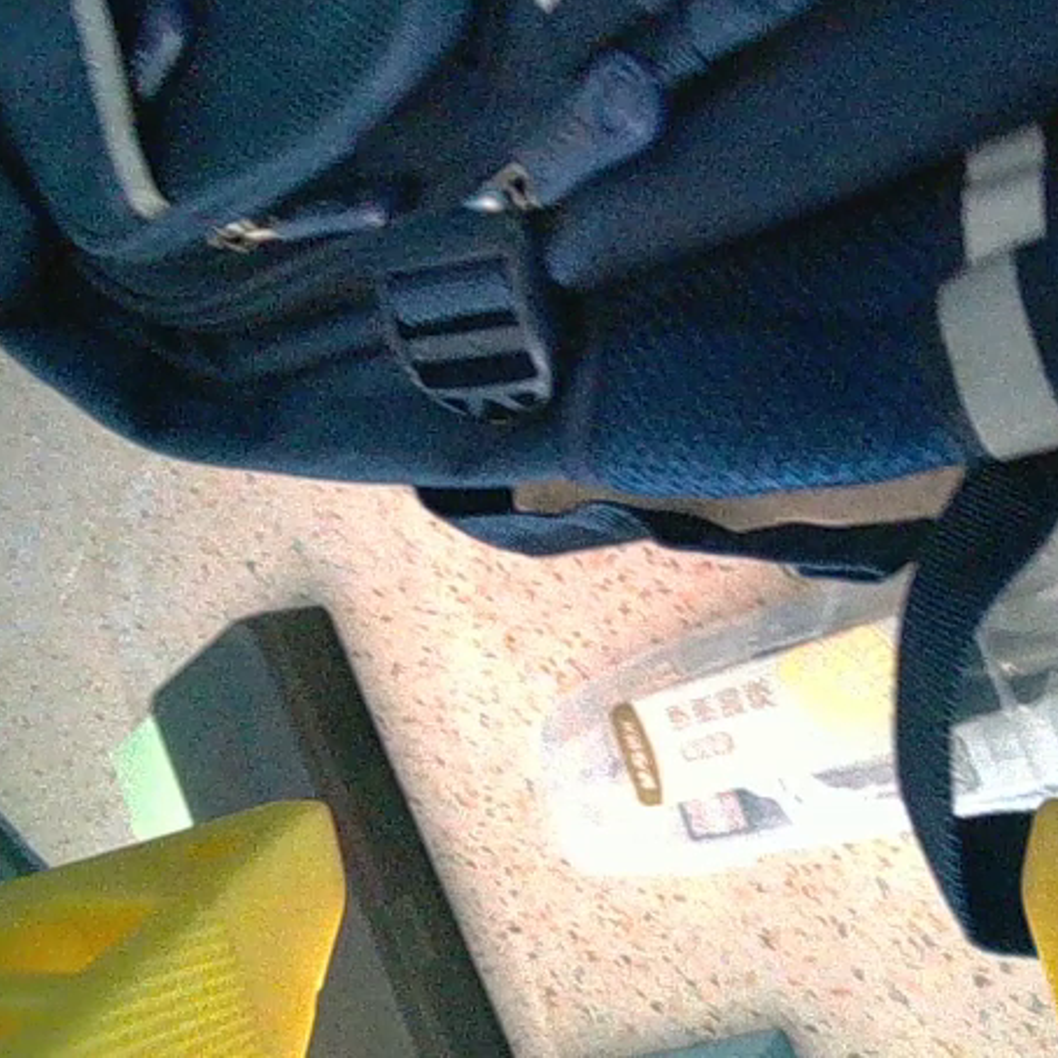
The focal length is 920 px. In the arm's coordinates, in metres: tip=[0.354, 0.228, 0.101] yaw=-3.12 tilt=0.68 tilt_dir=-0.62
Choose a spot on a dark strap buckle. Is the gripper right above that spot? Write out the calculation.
Dark strap buckle: at (469, 325)
Going straight down, the gripper lands at: (947, 663)
Gap right in the picture ≈ -0.066 m
Gap up in the picture ≈ 0.061 m
Picture right, in the arm's axes = (cos(yaw), sin(yaw)) = (cos(-3.12), sin(-3.12)) = (-1.000, -0.022)
Picture up, in the arm's axes = (-sin(yaw), cos(yaw)) = (0.022, -1.000)
Move = gap right × picture right + gap up × picture up = -0.066 × (-1.000, -0.022) + 0.061 × (0.022, -1.000) = (0.067, -0.060) m
Goal = tip + move = (0.354, 0.228) + (0.067, -0.060) = (0.421, 0.168) m
Distance to move = √(0.067² + (-0.060)²) = 0.090 m
Lined up (within 0.02 m)? 0.090 ≥ 0.02, so no
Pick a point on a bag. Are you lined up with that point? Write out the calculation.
Bag: at (175, 196)
Going straight down, the gripper lands at: (947, 663)
Gap right in the picture ≈ -0.142 m
Gap up in the picture ≈ 0.093 m
Picture right, in the arm's axes = (cos(yaw), sin(yaw)) = (cos(-3.12), sin(-3.12)) = (-1.000, -0.022)
Picture up, in the arm's axes = (-sin(yaw), cos(yaw)) = (0.022, -1.000)
Move = gap right × picture right + gap up × picture up = -0.142 × (-1.000, -0.022) + 0.093 × (0.022, -1.000) = (0.144, -0.090) m
Goal = tip + move = (0.354, 0.228) + (0.144, -0.090) = (0.498, 0.138) m
Distance to move = √(0.144² + (-0.090)²) = 0.170 m
Lined up (within 0.02 m)? 0.170 ≥ 0.02, so no
